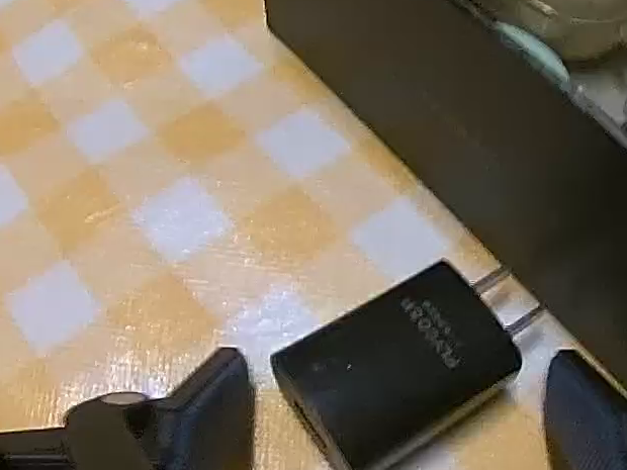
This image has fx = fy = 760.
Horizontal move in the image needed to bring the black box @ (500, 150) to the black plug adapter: left.
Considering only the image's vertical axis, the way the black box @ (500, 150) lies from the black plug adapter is up.
